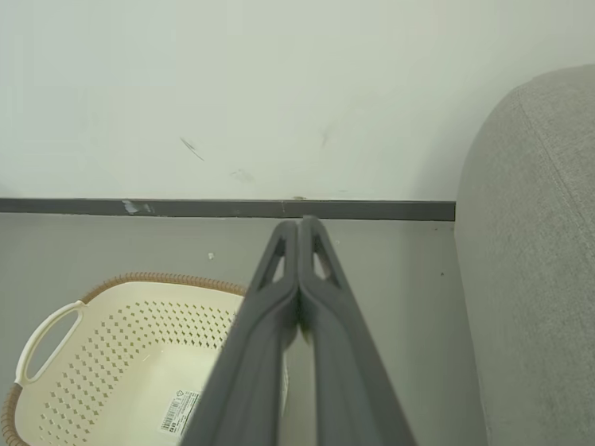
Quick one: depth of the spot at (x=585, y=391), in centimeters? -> 21.6
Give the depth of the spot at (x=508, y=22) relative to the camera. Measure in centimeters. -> 47.8
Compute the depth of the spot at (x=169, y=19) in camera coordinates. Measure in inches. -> 21.7
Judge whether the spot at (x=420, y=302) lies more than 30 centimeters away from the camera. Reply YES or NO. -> YES.
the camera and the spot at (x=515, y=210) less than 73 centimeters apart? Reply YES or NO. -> YES.
